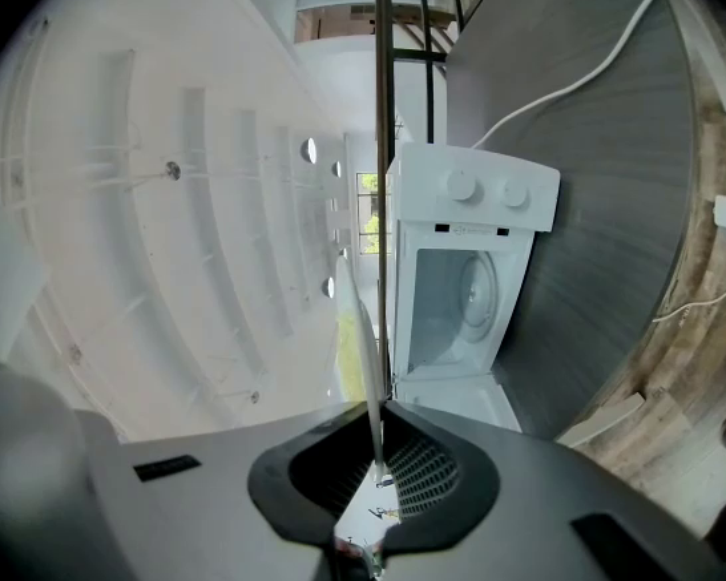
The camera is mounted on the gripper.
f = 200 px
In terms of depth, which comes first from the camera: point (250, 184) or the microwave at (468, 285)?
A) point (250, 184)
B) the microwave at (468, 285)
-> B)
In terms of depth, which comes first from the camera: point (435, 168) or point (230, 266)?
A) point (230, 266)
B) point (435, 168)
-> B)
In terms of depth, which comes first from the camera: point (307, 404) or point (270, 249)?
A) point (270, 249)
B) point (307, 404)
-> B)
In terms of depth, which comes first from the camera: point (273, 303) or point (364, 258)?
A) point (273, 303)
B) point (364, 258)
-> A)
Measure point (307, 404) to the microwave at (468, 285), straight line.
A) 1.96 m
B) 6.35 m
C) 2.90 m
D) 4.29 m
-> D)
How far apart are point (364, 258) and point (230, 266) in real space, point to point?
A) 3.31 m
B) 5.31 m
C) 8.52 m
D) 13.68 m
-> B)
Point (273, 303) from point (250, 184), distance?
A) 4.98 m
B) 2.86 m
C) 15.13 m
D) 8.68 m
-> B)
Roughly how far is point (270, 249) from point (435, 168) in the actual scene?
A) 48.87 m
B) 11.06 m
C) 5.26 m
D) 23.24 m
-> C)
